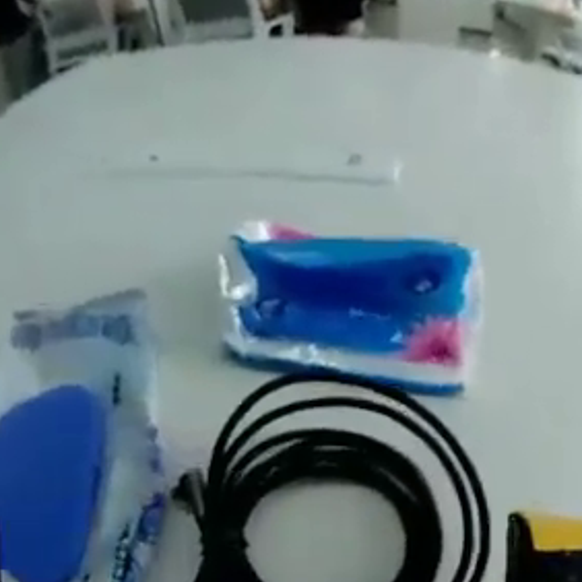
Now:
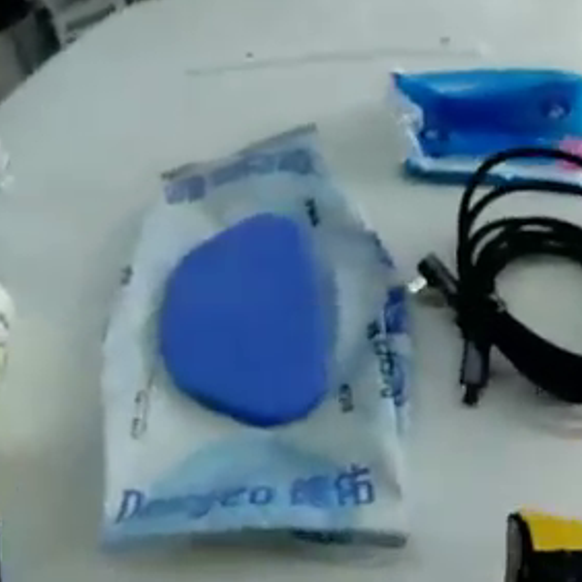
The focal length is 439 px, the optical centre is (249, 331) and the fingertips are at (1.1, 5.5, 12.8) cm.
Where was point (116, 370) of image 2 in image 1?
out of view
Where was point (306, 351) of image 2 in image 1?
[68, 533]
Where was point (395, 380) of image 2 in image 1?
out of view
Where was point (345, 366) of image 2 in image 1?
[94, 556]
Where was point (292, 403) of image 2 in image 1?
[45, 576]
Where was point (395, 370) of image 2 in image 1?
[127, 575]
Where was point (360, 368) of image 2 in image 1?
[101, 565]
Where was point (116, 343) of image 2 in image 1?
out of view
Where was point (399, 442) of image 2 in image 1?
out of view
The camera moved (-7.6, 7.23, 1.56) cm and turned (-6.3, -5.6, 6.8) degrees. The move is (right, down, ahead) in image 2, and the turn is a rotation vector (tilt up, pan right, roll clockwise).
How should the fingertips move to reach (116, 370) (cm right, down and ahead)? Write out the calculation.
Same point in image 1: out of view, so can't triangulate
Depth by eye ≈ 18.0 cm
Right of the camera ≈ -5.7 cm
Down from the camera ≈ 1.7 cm
From the fingertips = (right, down, depth) - fingertips = (-5.7, 1.7, 18.0) - (1.1, 5.5, 12.8) = (-6.8, -3.8, 5.2) cm
Would closing now pinch that exact spot? no
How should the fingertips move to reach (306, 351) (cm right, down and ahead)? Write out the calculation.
Same point in image 1: (68, 533)
Lens distortion: too large to triangulate
Depth by eye ≈ 16.7 cm
Right of the camera = (x - centre x) * depth / focal length = (306 - 249) * 16.7 / 439 = 2.2 cm
Down from the camera = (y - centre y) * depth / focal length = (351 - 331) * 16.7 / 439 = 0.8 cm
From the fingertips = (right, down, depth) - fingertips = (2.2, 0.8, 16.7) - (1.1, 5.5, 12.8) = (1.1, -4.7, 3.9) cm
Would closing now pinch that exact spot? no
